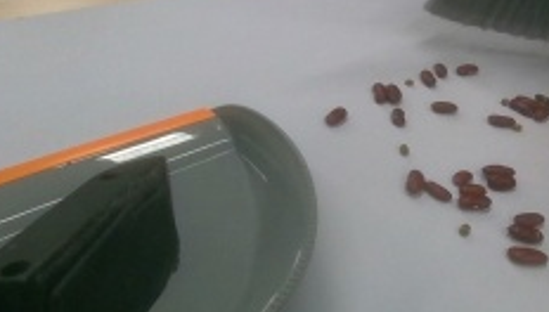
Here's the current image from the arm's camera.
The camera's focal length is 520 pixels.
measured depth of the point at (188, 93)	0.30 m
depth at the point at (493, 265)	0.20 m
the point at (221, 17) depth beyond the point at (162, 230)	0.29 m
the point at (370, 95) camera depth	0.31 m
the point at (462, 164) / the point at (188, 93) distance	0.16 m
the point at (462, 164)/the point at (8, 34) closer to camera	the point at (462, 164)
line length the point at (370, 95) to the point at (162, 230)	0.24 m
